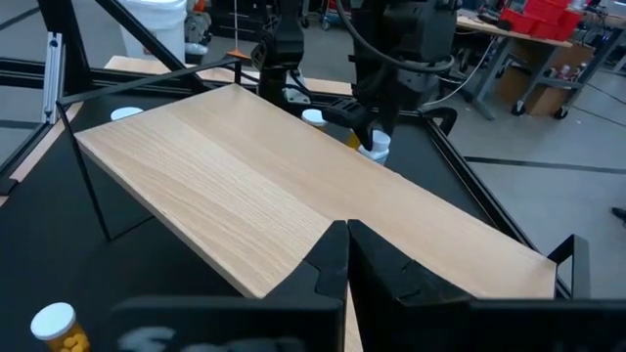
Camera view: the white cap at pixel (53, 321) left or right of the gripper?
For the white cap at pixel (53, 321), it's left.
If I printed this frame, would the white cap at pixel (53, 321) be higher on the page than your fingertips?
No.
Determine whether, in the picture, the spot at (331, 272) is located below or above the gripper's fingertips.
The spot at (331, 272) appears below the gripper's fingertips in the picture.
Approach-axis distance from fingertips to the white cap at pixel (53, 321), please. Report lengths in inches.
Estimated 3.6 in.
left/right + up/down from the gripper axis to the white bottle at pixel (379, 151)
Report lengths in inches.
Shift 3.6 in to the right and 3.3 in down.
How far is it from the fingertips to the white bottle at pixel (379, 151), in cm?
Approximately 41.4 cm.
